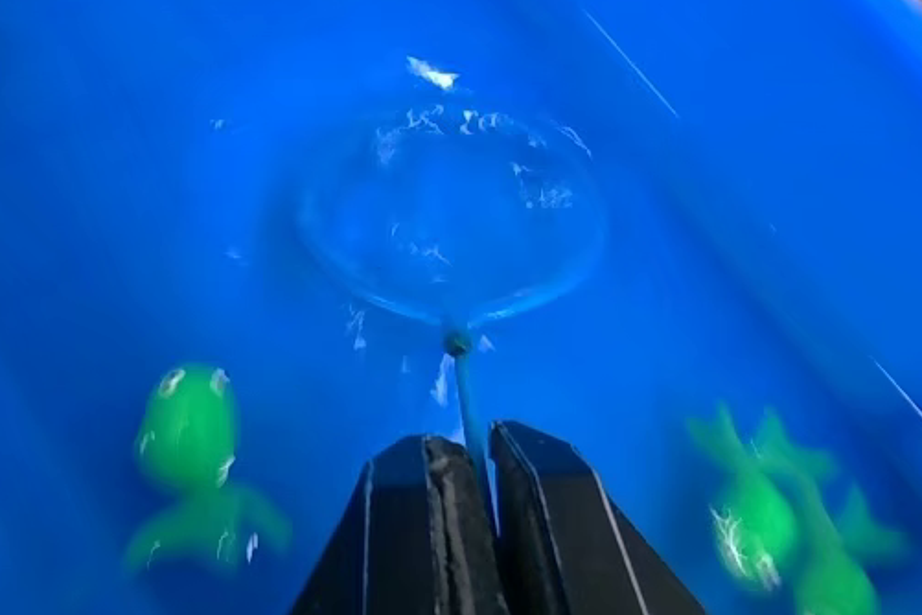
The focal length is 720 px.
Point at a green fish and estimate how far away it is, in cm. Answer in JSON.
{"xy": [186, 435], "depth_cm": 12.5}
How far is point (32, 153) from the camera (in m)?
0.151
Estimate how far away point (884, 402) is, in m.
0.164
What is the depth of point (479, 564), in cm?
6.7
